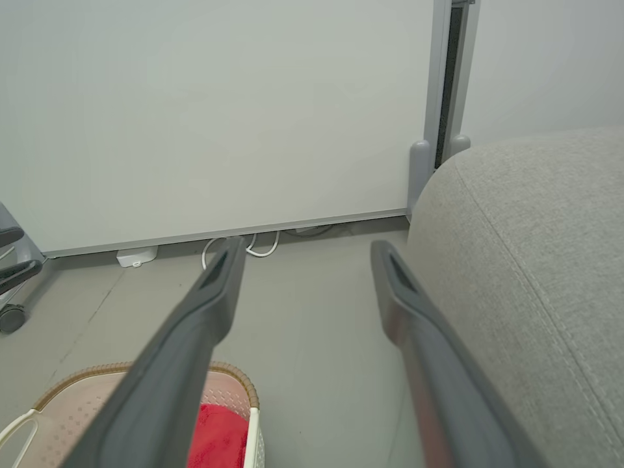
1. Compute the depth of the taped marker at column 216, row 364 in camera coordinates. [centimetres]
Not in this picture.
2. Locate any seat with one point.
column 580, row 273
